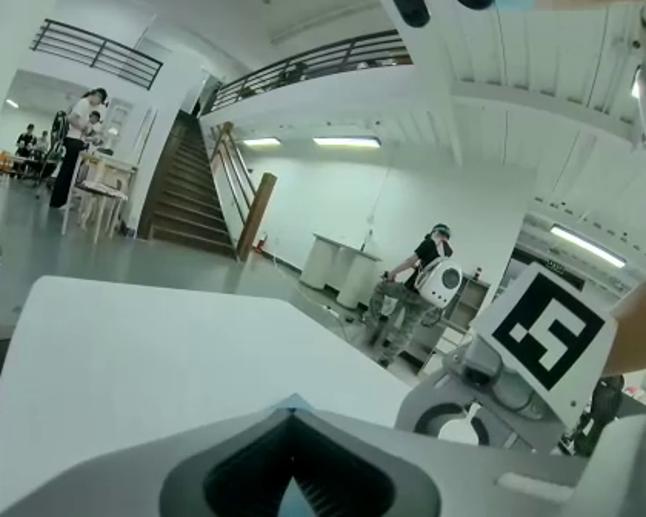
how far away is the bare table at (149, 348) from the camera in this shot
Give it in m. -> 0.23 m
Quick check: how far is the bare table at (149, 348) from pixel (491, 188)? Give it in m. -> 3.42 m
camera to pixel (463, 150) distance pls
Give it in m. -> 2.71 m
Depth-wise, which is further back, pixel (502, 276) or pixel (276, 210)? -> Pixel (276, 210)
